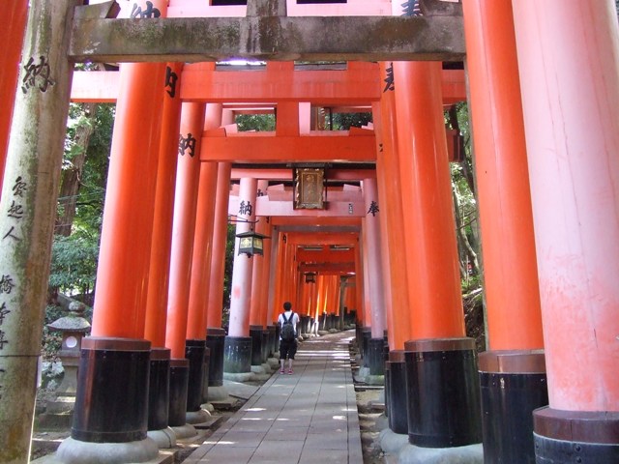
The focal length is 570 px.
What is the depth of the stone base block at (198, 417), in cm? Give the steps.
Edges: (186, 421), (211, 414)
Real size ≈ 36.6 cm
Apparent size = sqrt((211 - 186)^2 + (421 - 414)^2) = 26 px
Distance = focal length * real size / apparent size = 570 * 36.6 / 26 = 802.4 cm
